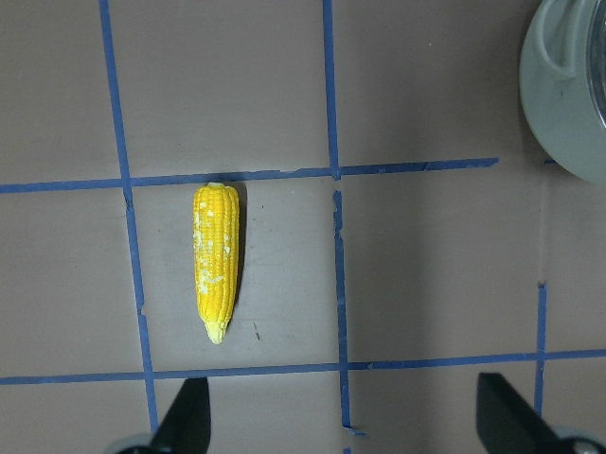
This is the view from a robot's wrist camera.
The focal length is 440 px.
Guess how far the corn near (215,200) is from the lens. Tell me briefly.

The corn near (215,200) sits about 45.9 centimetres away.

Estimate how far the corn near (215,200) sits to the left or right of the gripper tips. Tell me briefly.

About 10.9 centimetres left.

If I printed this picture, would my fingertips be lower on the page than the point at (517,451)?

No.

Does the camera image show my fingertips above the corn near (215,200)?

No.

